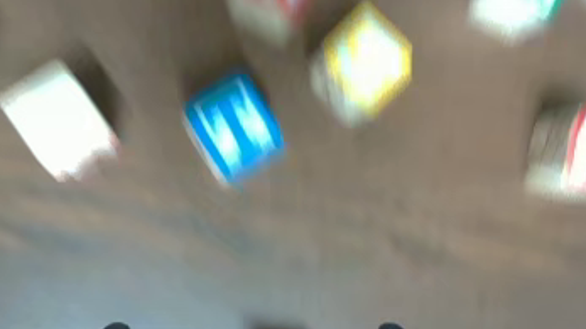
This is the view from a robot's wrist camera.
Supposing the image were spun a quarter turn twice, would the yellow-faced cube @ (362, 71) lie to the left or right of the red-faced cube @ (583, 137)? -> right
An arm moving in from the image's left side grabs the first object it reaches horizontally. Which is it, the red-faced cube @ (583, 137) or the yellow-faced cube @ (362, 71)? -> the yellow-faced cube
